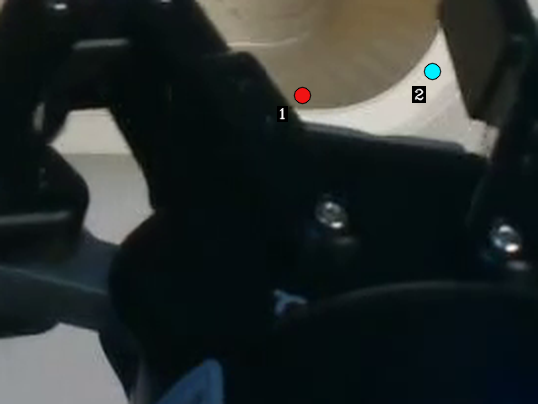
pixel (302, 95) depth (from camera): 22 inches
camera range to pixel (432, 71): 21 inches
